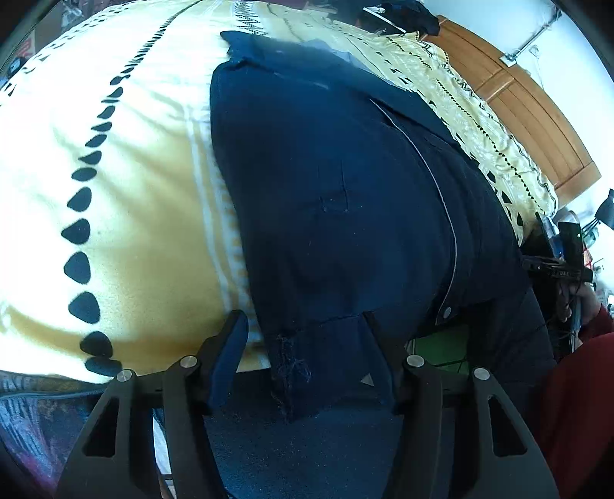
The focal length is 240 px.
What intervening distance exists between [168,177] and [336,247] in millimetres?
133

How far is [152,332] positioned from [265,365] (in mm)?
70

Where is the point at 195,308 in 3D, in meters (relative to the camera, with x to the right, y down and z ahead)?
(-0.064, 0.030, 0.125)

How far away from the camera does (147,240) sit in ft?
0.42

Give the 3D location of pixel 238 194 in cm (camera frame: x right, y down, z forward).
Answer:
(-4.7, -4.3, 15.7)

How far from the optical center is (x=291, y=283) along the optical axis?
0.14m

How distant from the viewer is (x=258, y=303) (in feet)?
0.46

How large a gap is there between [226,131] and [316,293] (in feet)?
0.49

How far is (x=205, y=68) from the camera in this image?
0.723 ft

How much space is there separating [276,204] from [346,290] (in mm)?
76

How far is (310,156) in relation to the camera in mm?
189

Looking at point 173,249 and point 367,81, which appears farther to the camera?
point 367,81

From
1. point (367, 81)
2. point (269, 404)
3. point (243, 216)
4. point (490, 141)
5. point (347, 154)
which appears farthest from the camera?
point (490, 141)

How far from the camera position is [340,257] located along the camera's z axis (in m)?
0.16

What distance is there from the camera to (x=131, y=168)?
5.38 inches

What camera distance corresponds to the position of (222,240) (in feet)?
0.48

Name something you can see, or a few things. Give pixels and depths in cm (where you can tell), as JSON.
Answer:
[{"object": "navy garment", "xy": [345, 184]}, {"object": "yellow blanket", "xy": [146, 184], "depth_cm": 13.7}]
